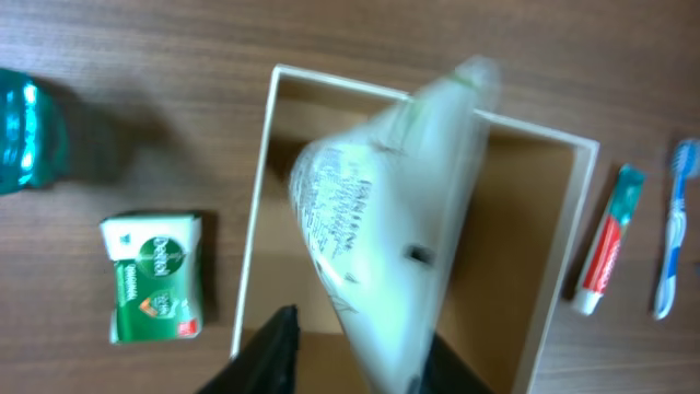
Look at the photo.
Is the gripper's right side, from the camera's view, the side facing the toothpaste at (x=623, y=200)?
Answer: yes
Is the toothpaste's pixel x-coordinate less than half the image width?
Answer: no
